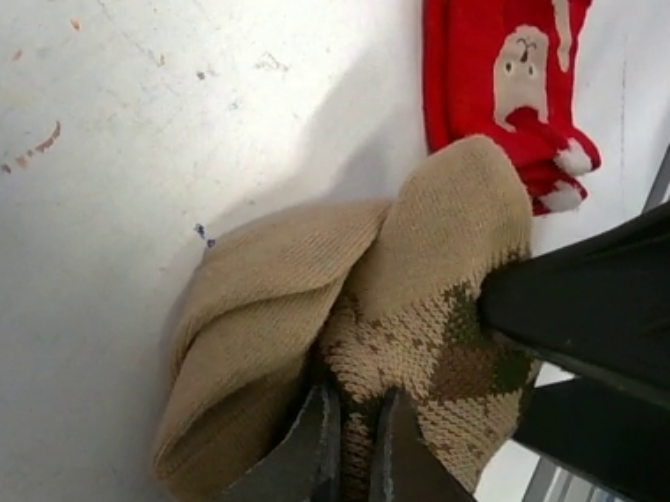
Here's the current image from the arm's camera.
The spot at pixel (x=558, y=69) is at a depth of 253 millimetres.
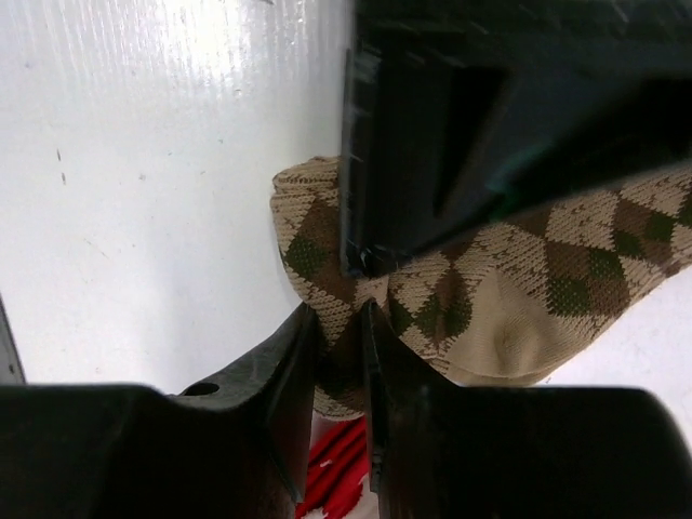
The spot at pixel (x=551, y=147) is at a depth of 85 millimetres.
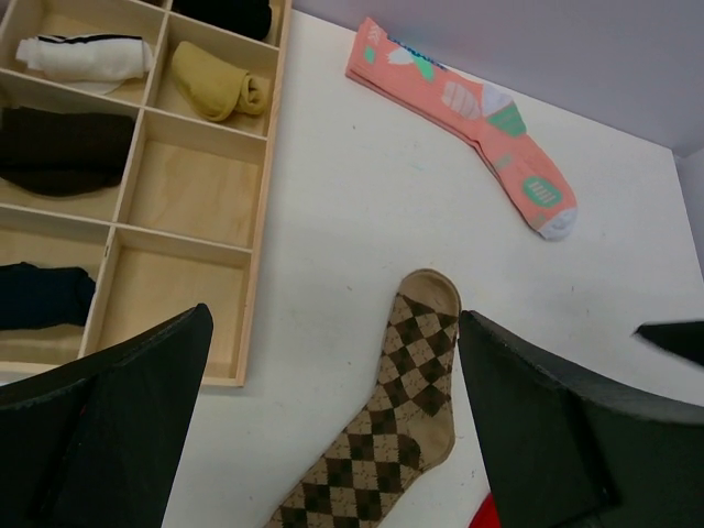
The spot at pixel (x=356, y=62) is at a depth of 516 millimetres.
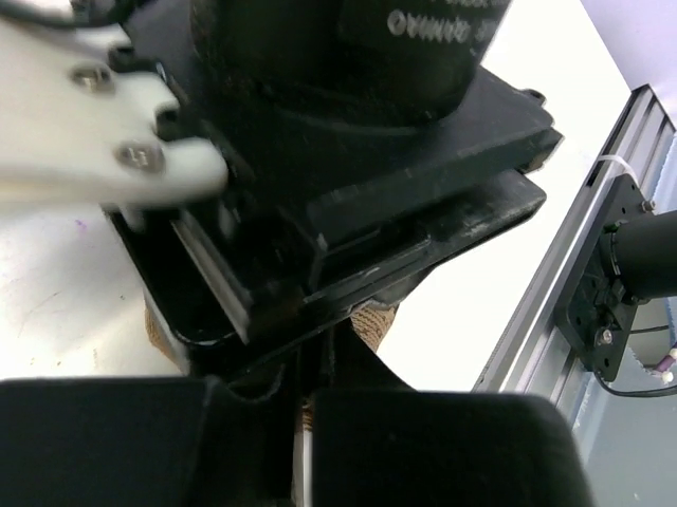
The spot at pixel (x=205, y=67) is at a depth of 69 millimetres.
